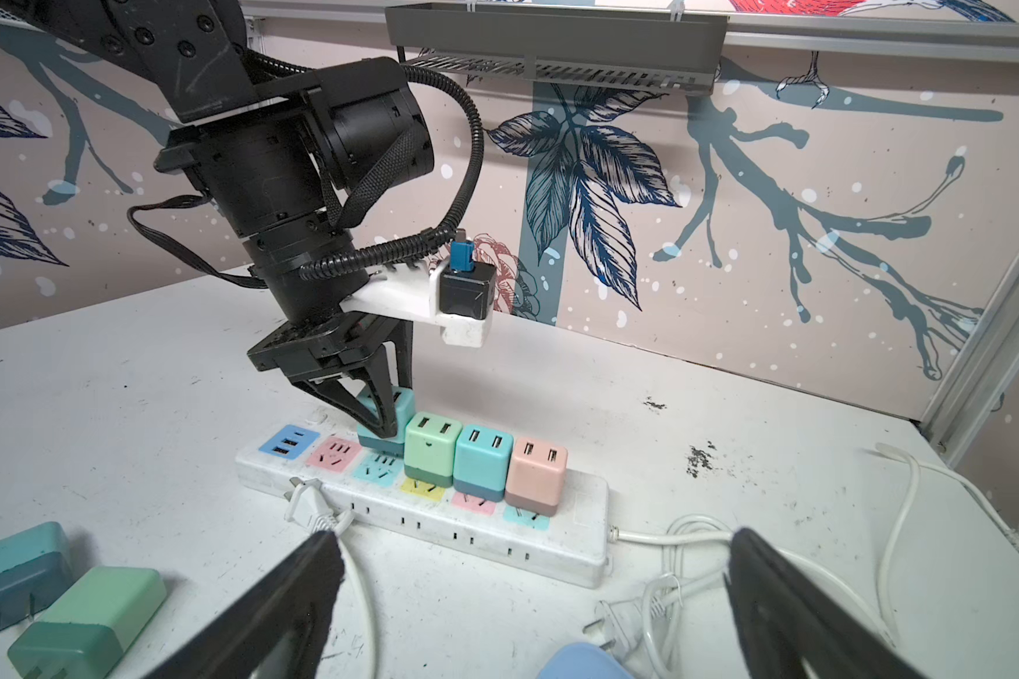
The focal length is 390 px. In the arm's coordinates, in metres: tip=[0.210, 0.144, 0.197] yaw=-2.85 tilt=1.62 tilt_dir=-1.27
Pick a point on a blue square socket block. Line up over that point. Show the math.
Blue square socket block: pixel (293, 437)
Spot straight below the gripper: below the image
Gap right in the image ~ -0.189 m
Gap up in the image ~ 0.207 m
Image right, in the arm's axes = (cos(yaw), sin(yaw)) = (cos(-2.85), sin(-2.85)) = (-0.958, -0.287)
Image up, in the arm's axes = (-sin(yaw), cos(yaw)) = (0.287, -0.958)
Move = gap right * image right + gap up * image up = -0.189 * (-0.958, -0.287) + 0.207 * (0.287, -0.958) = (0.240, -0.144) m
Target = tip + move = (0.210, 0.144) + (0.240, -0.144) = (0.450, 0.000) m
Distance to move = sqrt(0.240**2 + (-0.144)**2) = 0.280 m
Already lined up (within 0.02 m)? 0.280 >= 0.02, so no
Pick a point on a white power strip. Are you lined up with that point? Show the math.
White power strip: pixel (557, 546)
Spot straight below the gripper: below the image
Gap right in the image ~ 0.035 m
Gap up in the image ~ 0.126 m
Image right, in the arm's axes = (cos(yaw), sin(yaw)) = (cos(-2.85), sin(-2.85)) = (-0.958, -0.287)
Image up, in the arm's axes = (-sin(yaw), cos(yaw)) = (0.287, -0.958)
Move = gap right * image right + gap up * image up = 0.035 * (-0.958, -0.287) + 0.126 * (0.287, -0.958) = (0.003, -0.131) m
Target = tip + move = (0.210, 0.144) + (0.003, -0.131) = (0.213, 0.013) m
Distance to move = sqrt(0.003**2 + (-0.131)**2) = 0.131 m
Lined up (within 0.02 m)? 0.131 >= 0.02, so no
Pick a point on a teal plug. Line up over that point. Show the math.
Teal plug: pixel (76, 643)
Spot straight below the gripper: below the image
Gap right in the image ~ -0.219 m
Gap up in the image ~ 0.059 m
Image right, in the arm's axes = (cos(yaw), sin(yaw)) = (cos(-2.85), sin(-2.85)) = (-0.958, -0.287)
Image up, in the arm's axes = (-sin(yaw), cos(yaw)) = (0.287, -0.958)
Move = gap right * image right + gap up * image up = -0.219 * (-0.958, -0.287) + 0.059 * (0.287, -0.958) = (0.227, 0.006) m
Target = tip + move = (0.210, 0.144) + (0.227, 0.006) = (0.437, 0.150) m
Distance to move = sqrt(0.227**2 + 0.006**2) = 0.227 m
Already lined up (within 0.02 m)? 0.227 >= 0.02, so no
